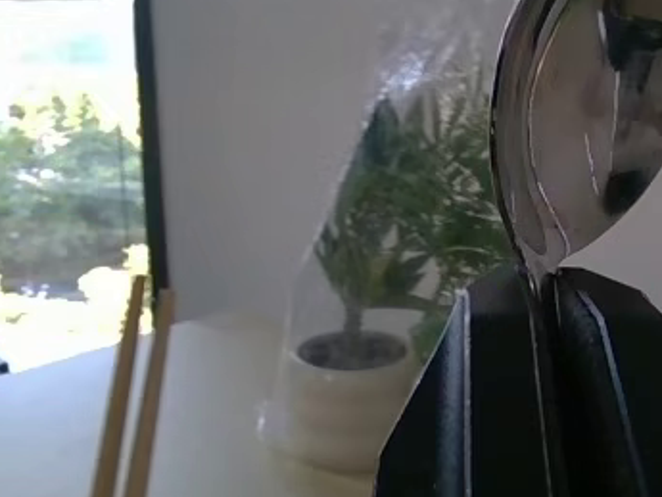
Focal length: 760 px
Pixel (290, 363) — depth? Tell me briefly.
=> Depth: 57.1 centimeters.
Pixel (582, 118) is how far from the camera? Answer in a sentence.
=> That's 10.3 centimeters.
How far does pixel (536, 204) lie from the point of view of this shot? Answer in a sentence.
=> The camera is 10.0 centimeters from pixel (536, 204).
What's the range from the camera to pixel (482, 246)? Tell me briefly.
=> Close to 47.7 centimeters.
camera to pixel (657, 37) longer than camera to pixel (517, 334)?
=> yes
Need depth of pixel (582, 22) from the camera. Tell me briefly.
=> About 9.7 centimeters from the camera.
